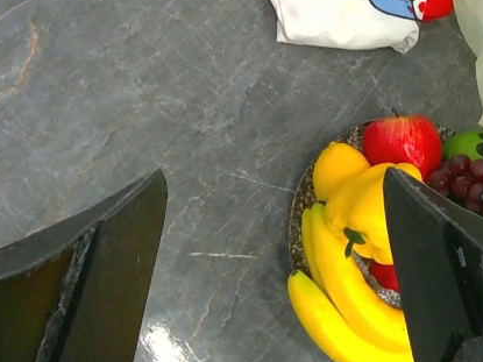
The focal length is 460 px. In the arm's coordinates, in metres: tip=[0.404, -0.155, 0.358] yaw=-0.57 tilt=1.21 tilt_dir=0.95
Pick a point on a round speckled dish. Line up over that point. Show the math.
Round speckled dish: at (304, 198)
Where the gripper would land: (240, 248)
Error right in the picture ≈ 0.066 m
Error up in the picture ≈ 0.051 m
Picture right, in the arm's axes = (cos(yaw), sin(yaw)) = (cos(-0.57), sin(-0.57)) = (0.842, -0.540)
Picture up, in the arm's axes = (-sin(yaw), cos(yaw)) = (0.540, 0.842)
Move = error right × picture right + error up × picture up = 0.066 × (0.842, -0.540) + 0.051 × (0.540, 0.842) = (0.083, 0.007) m
Target = tip + move = (0.404, -0.155) + (0.083, 0.007) = (0.487, -0.148) m
Distance to move = √(0.083² + 0.007²) = 0.083 m
Lined up before moving (within 0.02 m)? 0.083 ≥ 0.02, so no
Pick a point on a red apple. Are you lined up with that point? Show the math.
Red apple: at (395, 139)
Where the gripper would land: (240, 248)
Error right in the picture ≈ 0.149 m
Error up in the picture ≈ 0.100 m
Picture right, in the arm's axes = (cos(yaw), sin(yaw)) = (cos(-0.57), sin(-0.57)) = (0.842, -0.540)
Picture up, in the arm's axes = (-sin(yaw), cos(yaw)) = (0.540, 0.842)
Move = error right × picture right + error up × picture up = 0.149 × (0.842, -0.540) + 0.100 × (0.540, 0.842) = (0.179, 0.004) m
Target = tip + move = (0.404, -0.155) + (0.179, 0.004) = (0.583, -0.151) m
Distance to move = √(0.179² + 0.004²) = 0.179 m
Lined up (within 0.02 m)? 0.179 ≥ 0.02, so no
